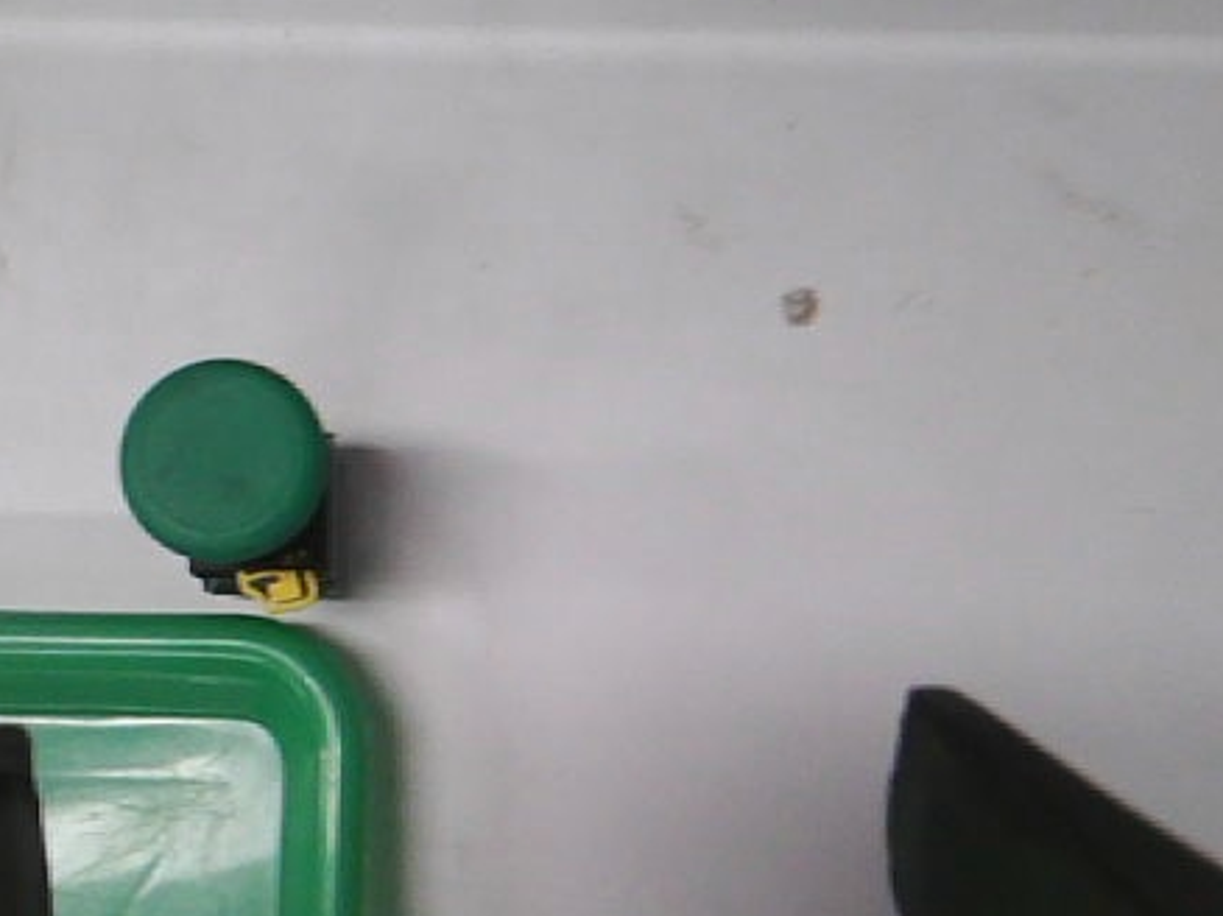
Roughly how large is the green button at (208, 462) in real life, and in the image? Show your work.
Actual size ~ 3.7 cm
Endpoints: (121, 462), (325, 462)
Apparent size = 325 - 121 = 204 px
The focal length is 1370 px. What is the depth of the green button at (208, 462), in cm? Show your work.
Distance from the camera = focal length * actual size / apparent size = 1370 * 3.7 / 204 = 24.8 cm
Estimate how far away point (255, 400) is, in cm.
25.5
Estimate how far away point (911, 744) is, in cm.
11.1
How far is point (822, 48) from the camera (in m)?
0.356
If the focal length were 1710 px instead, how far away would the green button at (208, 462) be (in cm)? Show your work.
Distance from the camera = focal length * actual size / apparent size = 1710 * 3.7 / 204 = 31.0 cm
